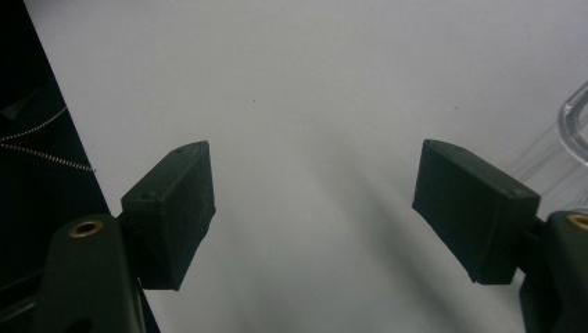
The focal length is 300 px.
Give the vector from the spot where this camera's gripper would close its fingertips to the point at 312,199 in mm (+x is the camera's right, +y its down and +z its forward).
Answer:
(1, 10, 41)

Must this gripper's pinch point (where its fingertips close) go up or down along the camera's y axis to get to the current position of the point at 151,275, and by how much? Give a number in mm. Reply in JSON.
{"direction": "down", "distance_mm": 21}

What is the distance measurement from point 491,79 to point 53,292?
18.3cm

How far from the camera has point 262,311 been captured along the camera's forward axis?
14.1cm

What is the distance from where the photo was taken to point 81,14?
0.903 ft

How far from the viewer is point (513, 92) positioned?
0.473ft

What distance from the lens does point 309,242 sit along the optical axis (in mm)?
147

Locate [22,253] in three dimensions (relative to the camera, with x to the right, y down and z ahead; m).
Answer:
(-0.182, 0.059, 0.202)

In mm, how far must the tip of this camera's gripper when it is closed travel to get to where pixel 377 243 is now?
48

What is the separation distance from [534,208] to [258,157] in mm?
128

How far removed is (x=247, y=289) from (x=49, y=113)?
0.24m

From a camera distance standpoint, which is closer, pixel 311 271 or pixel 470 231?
pixel 470 231

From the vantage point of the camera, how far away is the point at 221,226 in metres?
0.16

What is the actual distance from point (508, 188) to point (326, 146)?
98 millimetres

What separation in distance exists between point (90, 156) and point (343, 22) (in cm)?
19.3

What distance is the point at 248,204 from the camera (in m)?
0.16

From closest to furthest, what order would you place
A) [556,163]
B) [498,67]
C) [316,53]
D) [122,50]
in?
[556,163]
[498,67]
[316,53]
[122,50]

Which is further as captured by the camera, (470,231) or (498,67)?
(498,67)

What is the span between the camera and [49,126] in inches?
9.72

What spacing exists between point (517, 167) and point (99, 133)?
9.97 inches

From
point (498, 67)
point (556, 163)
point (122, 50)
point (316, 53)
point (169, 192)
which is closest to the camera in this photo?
point (169, 192)

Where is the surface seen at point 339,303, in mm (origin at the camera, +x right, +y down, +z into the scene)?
(20, 61, 134)

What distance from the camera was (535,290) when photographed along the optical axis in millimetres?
66

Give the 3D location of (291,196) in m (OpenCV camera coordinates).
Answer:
(-0.001, 0.016, 0.157)

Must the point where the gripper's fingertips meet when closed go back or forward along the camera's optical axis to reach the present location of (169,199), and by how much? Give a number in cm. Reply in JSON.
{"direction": "back", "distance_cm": 4.0}

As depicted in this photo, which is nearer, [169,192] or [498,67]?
[169,192]

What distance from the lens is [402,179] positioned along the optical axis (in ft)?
0.47
